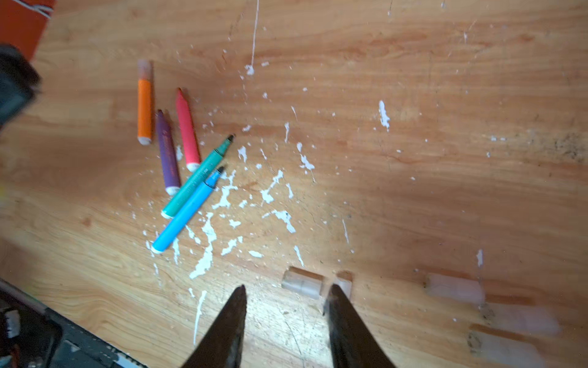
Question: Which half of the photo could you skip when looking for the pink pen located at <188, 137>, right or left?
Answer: right

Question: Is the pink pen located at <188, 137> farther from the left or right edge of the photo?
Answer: right

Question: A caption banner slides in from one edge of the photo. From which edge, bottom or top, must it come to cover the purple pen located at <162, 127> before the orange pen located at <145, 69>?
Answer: bottom

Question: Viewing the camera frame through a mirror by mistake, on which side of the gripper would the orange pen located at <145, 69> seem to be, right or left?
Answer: right

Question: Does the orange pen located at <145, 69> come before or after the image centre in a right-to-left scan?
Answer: after

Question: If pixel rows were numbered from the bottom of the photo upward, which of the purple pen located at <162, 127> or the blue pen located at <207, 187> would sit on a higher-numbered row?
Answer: the purple pen

